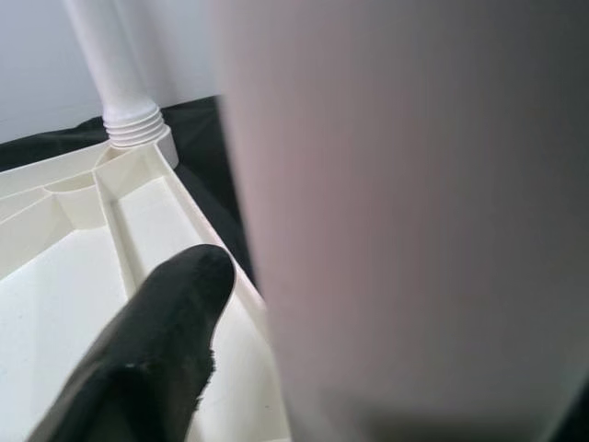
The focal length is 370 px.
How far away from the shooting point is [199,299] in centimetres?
7.5

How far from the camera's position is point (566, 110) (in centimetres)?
7.3

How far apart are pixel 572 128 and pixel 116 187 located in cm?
31.4

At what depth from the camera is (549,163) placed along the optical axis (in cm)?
7.8

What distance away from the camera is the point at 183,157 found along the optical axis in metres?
0.412

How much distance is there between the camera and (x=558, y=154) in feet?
0.252

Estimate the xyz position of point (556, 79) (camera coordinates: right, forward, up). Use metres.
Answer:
(0.050, 0.071, 0.026)

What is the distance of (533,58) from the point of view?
70 millimetres

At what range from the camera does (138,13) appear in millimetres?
391

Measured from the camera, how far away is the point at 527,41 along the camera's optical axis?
0.229 ft

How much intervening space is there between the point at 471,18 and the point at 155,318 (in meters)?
0.080

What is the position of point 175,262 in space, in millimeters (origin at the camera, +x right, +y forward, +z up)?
(-27, 84, -10)

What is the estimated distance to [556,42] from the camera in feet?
0.228

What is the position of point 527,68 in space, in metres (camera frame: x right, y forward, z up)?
(0.044, 0.071, 0.028)
